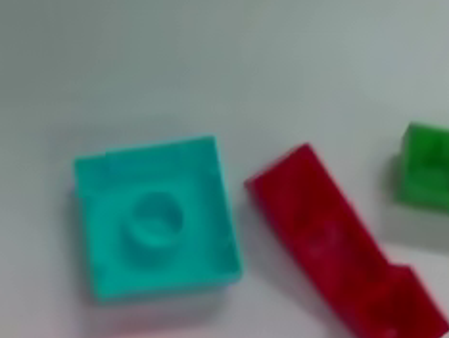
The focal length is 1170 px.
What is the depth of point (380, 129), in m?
0.266
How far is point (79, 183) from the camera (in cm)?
25.4
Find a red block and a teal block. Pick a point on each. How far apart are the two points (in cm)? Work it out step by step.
Red block: at (380, 298), depth: about 24.1 cm
Teal block: at (154, 202), depth: about 25.3 cm
Difference across the image: about 4.9 cm
Depth difference = 25.3 - 24.1 = 1.2 cm
Straight-line distance = sqrt(difference across the image^2 + depth difference^2) = sqrt(4.9^2 + 1.2^2) = 5.0 cm
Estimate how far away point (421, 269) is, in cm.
25.3
